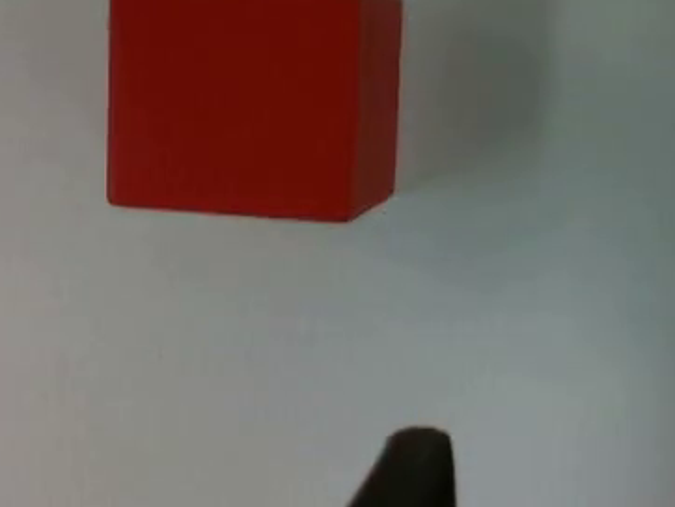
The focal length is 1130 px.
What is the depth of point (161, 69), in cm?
22.3
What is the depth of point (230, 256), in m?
0.276
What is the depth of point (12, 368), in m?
0.283
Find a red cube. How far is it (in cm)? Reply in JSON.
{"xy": [256, 79], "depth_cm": 22.1}
